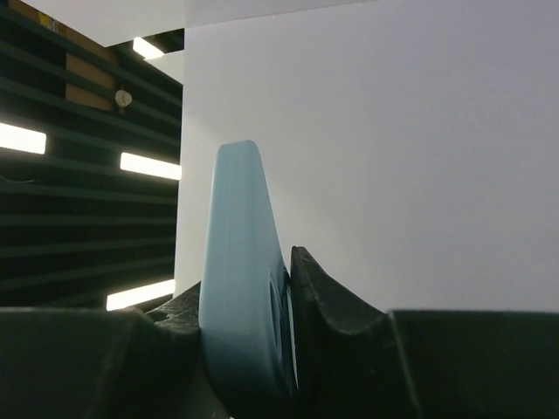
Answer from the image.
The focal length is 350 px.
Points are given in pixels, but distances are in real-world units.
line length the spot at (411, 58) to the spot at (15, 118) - 1924 millimetres
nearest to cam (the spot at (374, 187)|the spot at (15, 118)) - the spot at (374, 187)
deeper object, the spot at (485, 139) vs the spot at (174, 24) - the spot at (174, 24)
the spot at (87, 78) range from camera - 2067 millimetres
